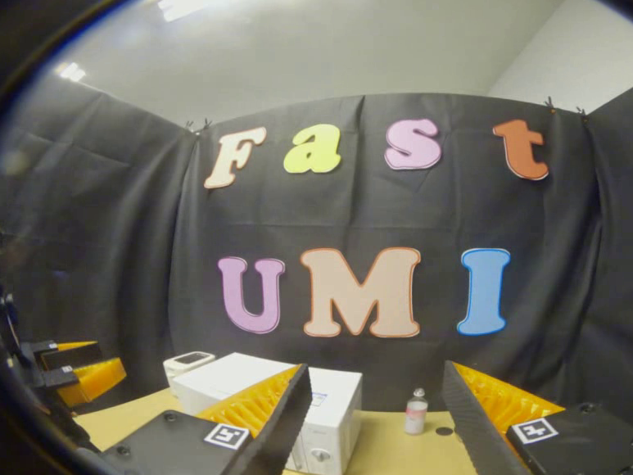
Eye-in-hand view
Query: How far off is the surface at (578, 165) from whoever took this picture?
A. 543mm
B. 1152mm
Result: A. 543mm
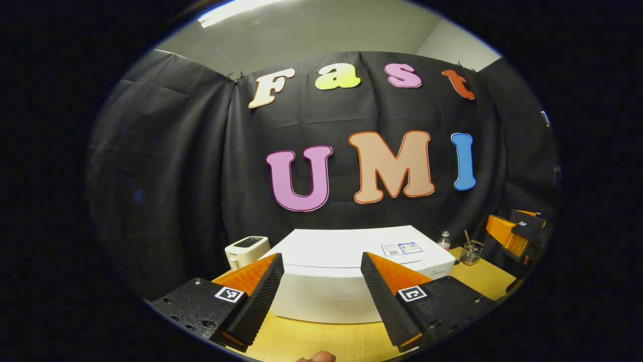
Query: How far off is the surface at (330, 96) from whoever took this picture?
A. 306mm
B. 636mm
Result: B. 636mm
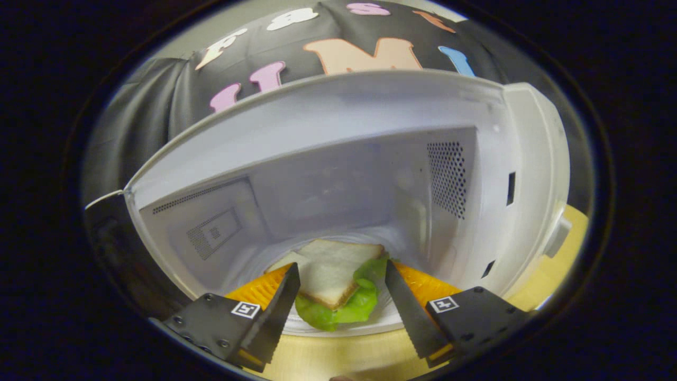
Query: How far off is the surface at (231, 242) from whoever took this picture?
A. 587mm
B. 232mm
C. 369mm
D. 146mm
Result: B. 232mm
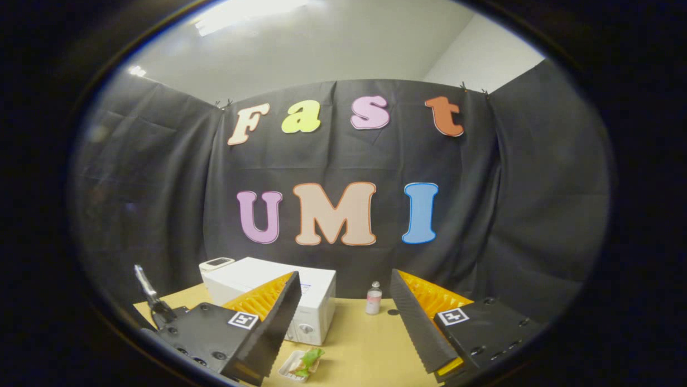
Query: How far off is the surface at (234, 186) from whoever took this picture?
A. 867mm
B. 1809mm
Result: A. 867mm
